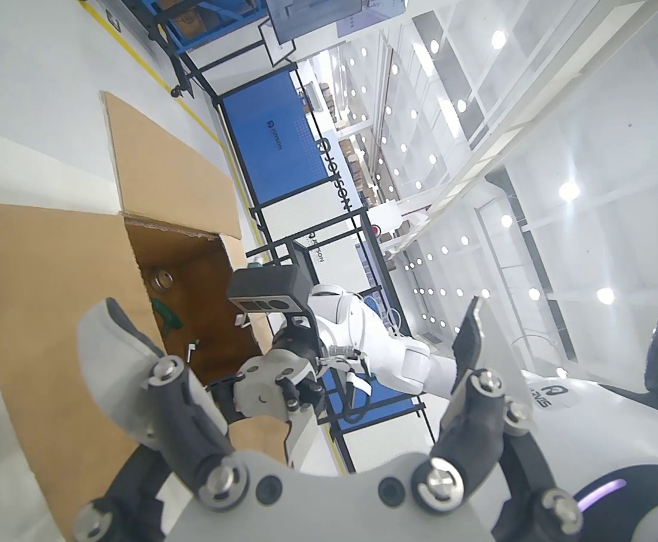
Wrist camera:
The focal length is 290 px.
The camera is separated from the surface at (569, 273) by 4.10 m.
The box near (193, 302) has a depth from the camera of 0.57 m.
Of the surface at (200, 422) and the surface at (165, 291), nearest the camera position is the surface at (200, 422).
The surface at (646, 239) lies at roughly 3.12 m from the camera.
The camera sees the surface at (621, 160) at a depth of 3.25 m.
